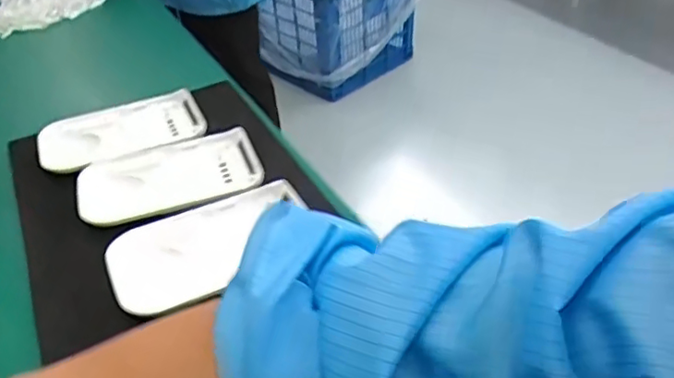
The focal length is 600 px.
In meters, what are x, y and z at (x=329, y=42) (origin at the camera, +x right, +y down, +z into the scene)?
(-0.027, -0.504, 2.062)

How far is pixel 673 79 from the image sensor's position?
215.3cm

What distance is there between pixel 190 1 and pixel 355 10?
2.980ft

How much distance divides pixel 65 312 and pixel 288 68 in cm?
180.8

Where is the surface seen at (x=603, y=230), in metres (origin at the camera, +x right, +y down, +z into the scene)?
(0.094, 0.015, 0.211)

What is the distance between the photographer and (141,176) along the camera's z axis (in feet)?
1.82

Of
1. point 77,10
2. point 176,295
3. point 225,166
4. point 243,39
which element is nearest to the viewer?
point 176,295

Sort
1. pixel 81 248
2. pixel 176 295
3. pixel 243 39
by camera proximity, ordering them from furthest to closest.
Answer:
pixel 243 39 → pixel 81 248 → pixel 176 295

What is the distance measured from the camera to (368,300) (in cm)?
24.7

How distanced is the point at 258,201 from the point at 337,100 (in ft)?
5.67

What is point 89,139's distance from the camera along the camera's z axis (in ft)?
2.02

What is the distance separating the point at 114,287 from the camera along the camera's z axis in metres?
0.44

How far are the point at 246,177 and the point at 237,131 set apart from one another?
6.5 cm

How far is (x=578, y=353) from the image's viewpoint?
211mm

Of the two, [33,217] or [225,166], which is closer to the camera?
[33,217]

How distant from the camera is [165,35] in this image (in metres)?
0.92

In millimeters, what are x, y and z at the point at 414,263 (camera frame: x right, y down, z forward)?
(32, 31, 250)

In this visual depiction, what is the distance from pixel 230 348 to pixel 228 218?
0.793ft

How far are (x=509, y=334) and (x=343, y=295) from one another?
0.07 meters

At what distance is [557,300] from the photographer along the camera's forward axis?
0.659 ft

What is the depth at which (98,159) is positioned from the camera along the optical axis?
58.3 centimetres

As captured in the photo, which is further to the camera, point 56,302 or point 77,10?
point 77,10

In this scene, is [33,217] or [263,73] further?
[263,73]
